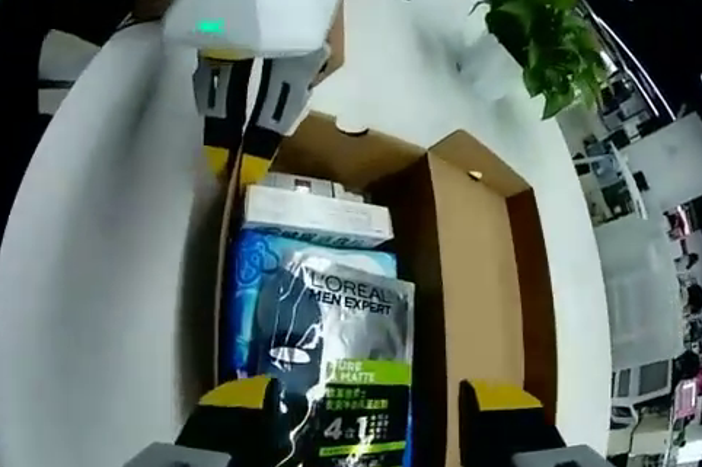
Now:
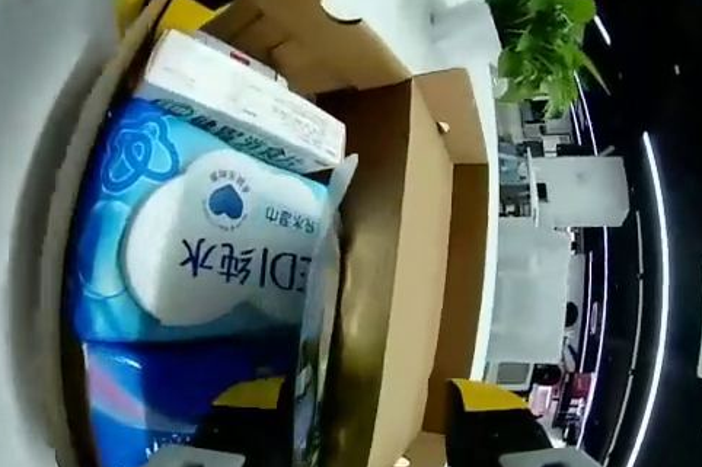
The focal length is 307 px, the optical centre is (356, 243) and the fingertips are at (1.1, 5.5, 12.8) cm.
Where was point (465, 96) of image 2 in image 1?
[477, 148]
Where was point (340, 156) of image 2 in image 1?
[388, 231]
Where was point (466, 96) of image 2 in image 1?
[478, 147]
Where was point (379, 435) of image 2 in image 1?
[451, 435]
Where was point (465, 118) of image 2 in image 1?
[488, 162]
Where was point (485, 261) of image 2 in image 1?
[551, 276]
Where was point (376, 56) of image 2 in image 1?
[392, 149]
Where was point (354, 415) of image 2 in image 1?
[433, 421]
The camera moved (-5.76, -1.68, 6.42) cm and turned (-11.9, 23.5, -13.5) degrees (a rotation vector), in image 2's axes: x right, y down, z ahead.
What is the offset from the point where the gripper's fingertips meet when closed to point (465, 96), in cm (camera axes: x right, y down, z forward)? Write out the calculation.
Match in image 1: (477, 148)
Lens distortion: large, but it has little effect on this depth
With the camera's turn undone = (477, 148) rotated by (11.9, -23.5, 13.5) degrees = (376, 101)
Shift in x = 376 − 465 = -89 px
Pixels from centre = 376 − 356 = 20 px
Depth = (focal length × move right − pixels from centre × move ahead) ÷ shift = (307 × (-5.76) − 20 × 6.42) ÷ (-89) = (-1768.32 − 128.4) ÷ (-89) = -1896.72 ÷ (-89) = 21.3 cm
Right of the camera ≈ 8.6 cm
Down from the camera ≈ -11.7 cm
From the fingertips = (right, down, depth) − fingertips = (8.6, -11.7, 21.3) − (1.1, 5.5, 12.8) = (7.5, -17.2, 8.5) cm
Between the fingers? no
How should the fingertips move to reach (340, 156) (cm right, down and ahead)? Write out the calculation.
Match in image 1: (388, 231)
Lens distortion: small
With the camera's turn undone = (388, 231) rotated by (11.9, -23.5, 13.5) degrees = (269, 156)
Shift in x = 269 − 340 = -71 px
Pixels from centre = 269 − 356 = -87 px
Depth = (focal length × move right − pixels from centre × move ahead) ÷ shift = (307 × (-5.76) − (-87) × 6.42) ÷ (-71) = (-1768.32 − (-558.54)) ÷ (-71) = -1209.78 ÷ (-71) = 17.0 cm
Right of the camera ≈ -1.0 cm
Down from the camera ≈ -5.0 cm
From the fingertips = (right, down, depth) − fingertips = (-1.0, -5.0, 17.0) − (1.1, 5.5, 12.8) = (-2.1, -10.5, 4.2) cm
Between the fingers? no
